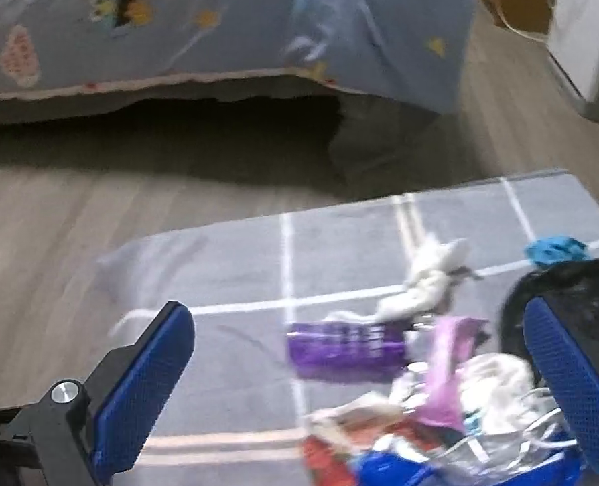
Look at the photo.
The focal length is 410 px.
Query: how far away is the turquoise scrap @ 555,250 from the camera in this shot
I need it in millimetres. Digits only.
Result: 308
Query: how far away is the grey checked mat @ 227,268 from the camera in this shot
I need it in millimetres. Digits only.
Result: 385
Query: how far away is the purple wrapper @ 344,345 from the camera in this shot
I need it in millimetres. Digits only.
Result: 299
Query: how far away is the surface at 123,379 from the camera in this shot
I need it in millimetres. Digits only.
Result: 83
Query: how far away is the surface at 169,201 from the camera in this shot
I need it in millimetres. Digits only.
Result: 785
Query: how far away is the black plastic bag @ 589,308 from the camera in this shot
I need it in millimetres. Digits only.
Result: 270
